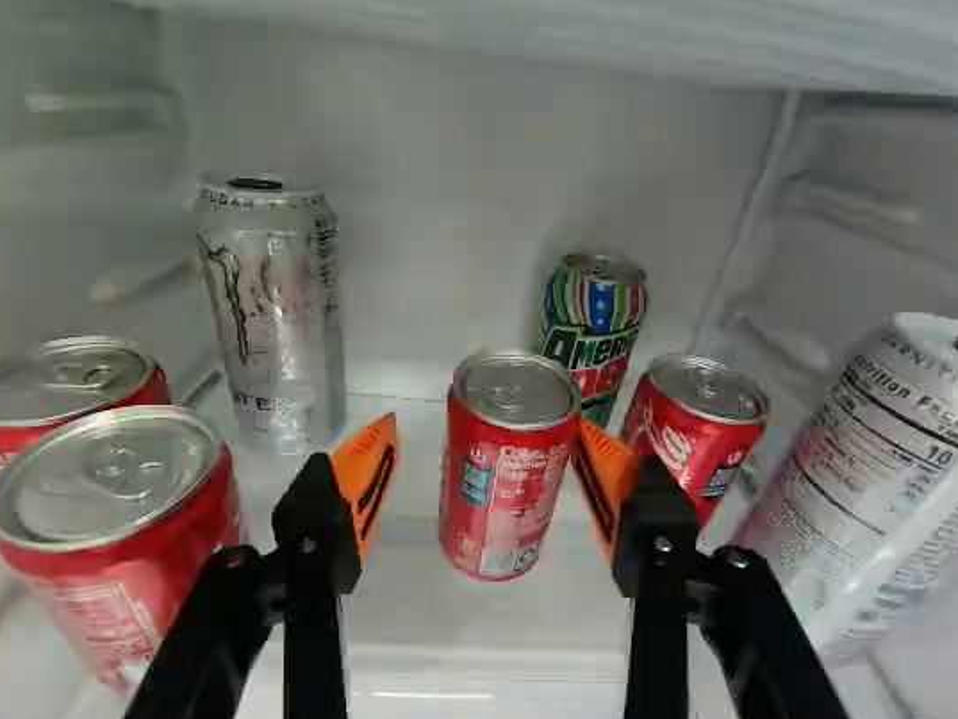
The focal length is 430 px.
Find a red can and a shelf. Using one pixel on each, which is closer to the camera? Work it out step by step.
Red can: pixel (507, 491), depth ≈ 17.4 cm
Shelf: pixel (398, 598), depth ≈ 20.8 cm
Comparison: 17.4 < 20.8
Closer to the camera: red can
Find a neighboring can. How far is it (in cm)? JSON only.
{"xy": [703, 418], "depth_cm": 18.1}
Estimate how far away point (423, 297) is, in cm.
30.9
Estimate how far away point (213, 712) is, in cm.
9.4
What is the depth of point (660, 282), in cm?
31.1
